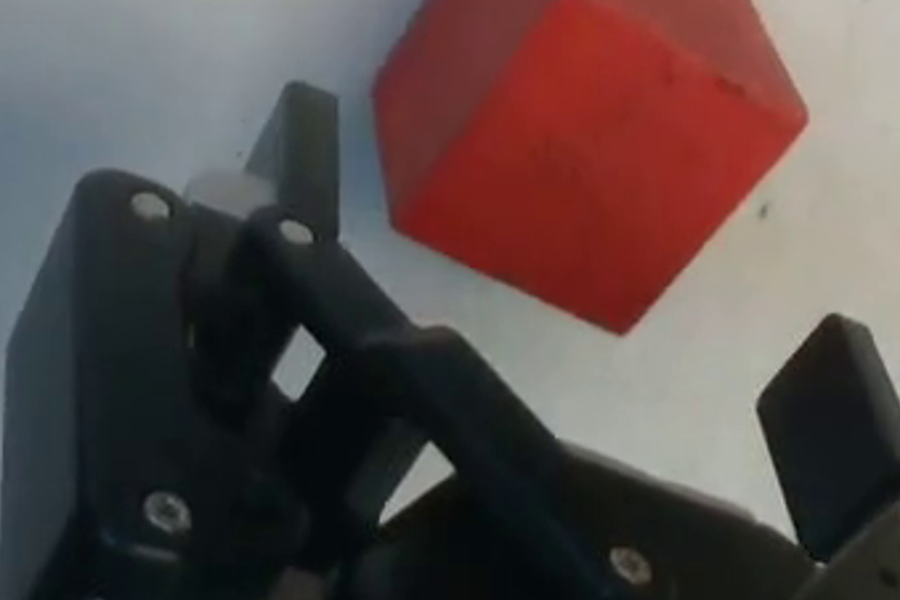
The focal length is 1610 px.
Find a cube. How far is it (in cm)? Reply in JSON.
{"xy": [585, 94], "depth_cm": 24.7}
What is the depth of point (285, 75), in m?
0.300
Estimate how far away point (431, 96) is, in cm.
27.0
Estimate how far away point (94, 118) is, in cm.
30.3
